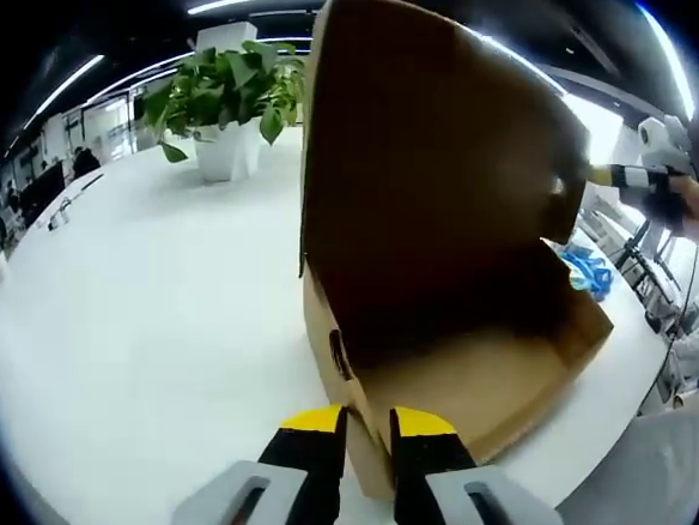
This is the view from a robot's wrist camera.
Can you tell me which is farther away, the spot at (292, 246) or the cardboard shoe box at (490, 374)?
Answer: The spot at (292, 246).
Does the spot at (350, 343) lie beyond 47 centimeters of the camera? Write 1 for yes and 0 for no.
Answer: 0
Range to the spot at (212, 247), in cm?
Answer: The depth is 30 centimeters.
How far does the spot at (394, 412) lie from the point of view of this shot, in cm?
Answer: About 9 centimeters from the camera.
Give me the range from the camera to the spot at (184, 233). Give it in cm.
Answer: 32 centimeters from the camera.
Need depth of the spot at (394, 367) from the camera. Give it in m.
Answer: It's 0.19 meters away.
